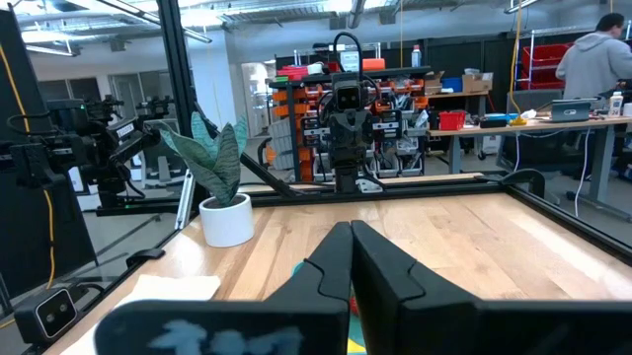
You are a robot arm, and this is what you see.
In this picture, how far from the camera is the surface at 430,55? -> I'd estimate 427.9 cm.
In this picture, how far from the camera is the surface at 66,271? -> I'd estimate 219.1 cm.
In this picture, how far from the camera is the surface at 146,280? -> I'd estimate 45.0 cm.
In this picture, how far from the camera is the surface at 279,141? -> I'd estimate 287.2 cm.
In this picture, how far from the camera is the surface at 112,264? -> I'd estimate 235.3 cm.
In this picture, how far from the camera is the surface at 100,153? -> I'd estimate 75.4 cm.
